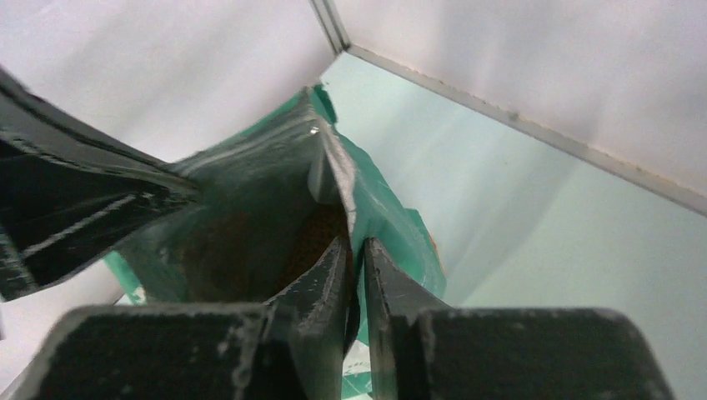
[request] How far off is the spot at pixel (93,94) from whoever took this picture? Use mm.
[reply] 474 mm.
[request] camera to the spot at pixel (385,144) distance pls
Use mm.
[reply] 591 mm.
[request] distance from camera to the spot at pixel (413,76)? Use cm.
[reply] 63.6 cm.
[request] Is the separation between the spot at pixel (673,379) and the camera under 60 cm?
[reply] Yes.
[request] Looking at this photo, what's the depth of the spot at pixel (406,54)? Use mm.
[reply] 629 mm.
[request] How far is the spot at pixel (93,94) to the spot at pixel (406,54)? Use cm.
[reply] 47.9 cm.
